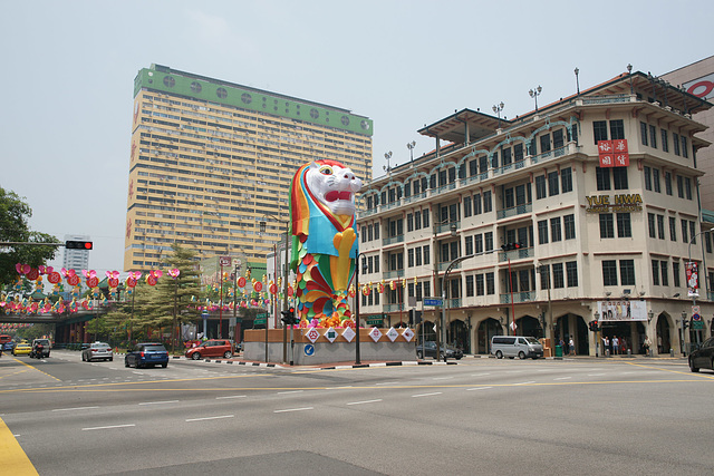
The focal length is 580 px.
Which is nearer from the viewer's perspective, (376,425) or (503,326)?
(376,425)

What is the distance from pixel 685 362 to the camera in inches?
1366

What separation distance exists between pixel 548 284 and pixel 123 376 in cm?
3311

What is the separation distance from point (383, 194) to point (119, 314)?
3717 centimetres

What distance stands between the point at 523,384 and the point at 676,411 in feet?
24.9

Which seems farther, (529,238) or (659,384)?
(529,238)

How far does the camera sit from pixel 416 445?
29.6 ft

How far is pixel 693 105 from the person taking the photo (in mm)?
55250

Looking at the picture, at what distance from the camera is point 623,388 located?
17000mm

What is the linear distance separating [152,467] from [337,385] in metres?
13.5

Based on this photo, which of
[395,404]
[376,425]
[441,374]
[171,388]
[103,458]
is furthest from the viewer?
[441,374]

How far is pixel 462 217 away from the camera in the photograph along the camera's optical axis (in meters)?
58.0

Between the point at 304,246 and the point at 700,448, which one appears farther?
the point at 304,246

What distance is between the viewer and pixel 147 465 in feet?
25.8

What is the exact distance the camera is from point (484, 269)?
54656mm

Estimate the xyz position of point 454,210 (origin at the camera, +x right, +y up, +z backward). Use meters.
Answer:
(10.04, 2.87, -59.91)

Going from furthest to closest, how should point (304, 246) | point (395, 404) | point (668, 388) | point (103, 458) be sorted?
point (304, 246), point (668, 388), point (395, 404), point (103, 458)

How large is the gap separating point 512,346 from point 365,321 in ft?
89.1

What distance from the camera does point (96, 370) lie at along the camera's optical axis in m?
32.4

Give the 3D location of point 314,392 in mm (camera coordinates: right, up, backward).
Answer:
(-1313, -4742, -17812)

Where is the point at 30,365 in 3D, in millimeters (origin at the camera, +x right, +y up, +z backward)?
(-23684, -9231, -42281)

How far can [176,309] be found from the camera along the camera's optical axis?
63.1m

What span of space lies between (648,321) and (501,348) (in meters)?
11.3
